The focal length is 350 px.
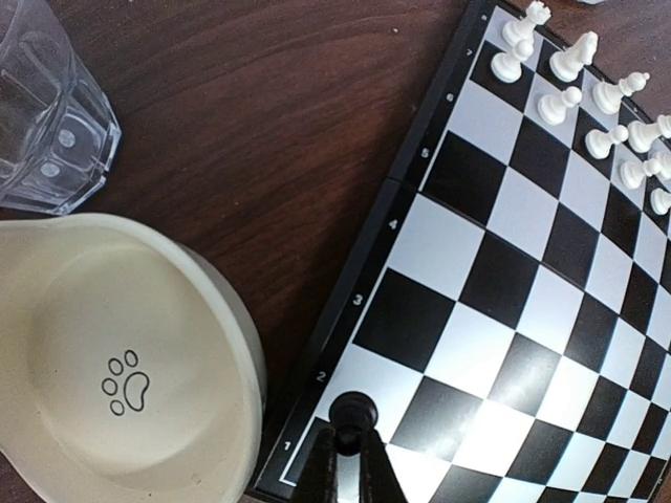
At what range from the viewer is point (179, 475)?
0.396 feet

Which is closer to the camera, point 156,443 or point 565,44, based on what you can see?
point 156,443

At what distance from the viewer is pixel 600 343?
0.142m

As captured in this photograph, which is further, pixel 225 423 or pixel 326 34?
pixel 326 34

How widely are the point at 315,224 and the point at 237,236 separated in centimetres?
3.3

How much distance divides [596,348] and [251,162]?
18.6 cm

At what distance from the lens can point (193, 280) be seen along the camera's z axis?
10.1 centimetres

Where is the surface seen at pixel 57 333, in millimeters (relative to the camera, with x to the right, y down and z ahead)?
(-127, 32, 118)

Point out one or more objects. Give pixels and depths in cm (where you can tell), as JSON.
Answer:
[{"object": "clear glass", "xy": [47, 114]}, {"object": "cream paw-print bowl", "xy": [115, 356], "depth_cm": 12.2}, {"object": "board", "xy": [493, 241], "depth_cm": 13.8}]

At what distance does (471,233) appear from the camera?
0.137m

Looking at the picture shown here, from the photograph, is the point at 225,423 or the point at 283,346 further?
the point at 283,346

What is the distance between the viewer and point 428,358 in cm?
13.1

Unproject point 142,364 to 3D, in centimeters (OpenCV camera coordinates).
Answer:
(-8.2, 4.1, 12.3)

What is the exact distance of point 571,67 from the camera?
0.140 meters

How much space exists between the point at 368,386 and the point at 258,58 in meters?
0.155

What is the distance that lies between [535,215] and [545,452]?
0.114 metres

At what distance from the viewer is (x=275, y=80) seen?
0.148 m

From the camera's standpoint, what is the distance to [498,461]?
13.2 centimetres
